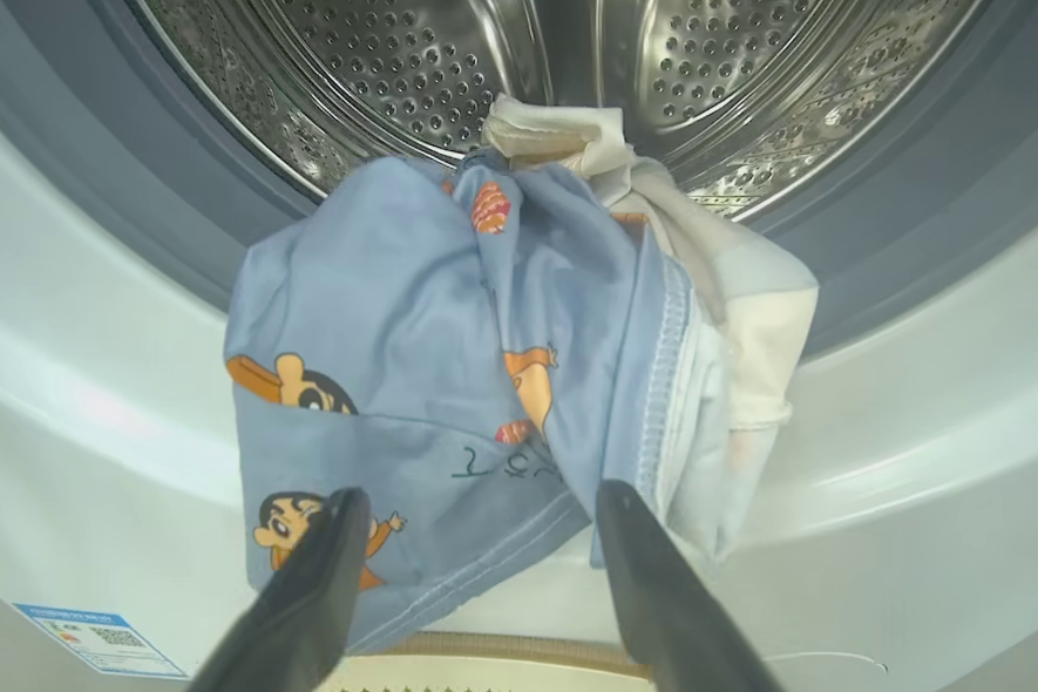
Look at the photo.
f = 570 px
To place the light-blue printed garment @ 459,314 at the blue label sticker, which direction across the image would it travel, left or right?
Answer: left
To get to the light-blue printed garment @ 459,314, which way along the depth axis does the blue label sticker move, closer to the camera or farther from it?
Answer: closer
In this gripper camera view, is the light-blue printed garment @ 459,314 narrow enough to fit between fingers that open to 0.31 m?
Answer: yep
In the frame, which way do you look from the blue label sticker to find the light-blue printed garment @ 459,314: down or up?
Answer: up
